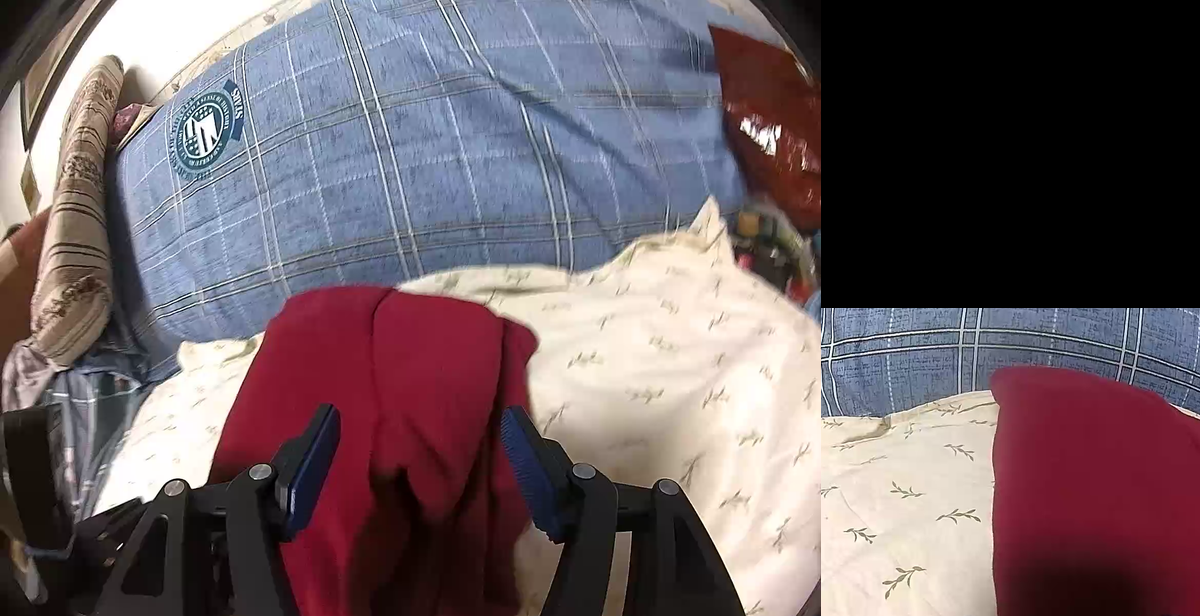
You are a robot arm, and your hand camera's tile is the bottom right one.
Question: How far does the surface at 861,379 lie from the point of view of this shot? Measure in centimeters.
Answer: 30.3 centimeters

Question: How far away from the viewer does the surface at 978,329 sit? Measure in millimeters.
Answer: 298 millimeters

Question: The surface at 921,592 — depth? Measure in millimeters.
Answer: 161 millimeters

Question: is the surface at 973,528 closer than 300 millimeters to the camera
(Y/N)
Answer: Y

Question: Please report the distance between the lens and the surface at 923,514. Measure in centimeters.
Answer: 21.1 centimeters

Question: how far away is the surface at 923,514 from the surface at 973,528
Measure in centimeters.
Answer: 4.0 centimeters

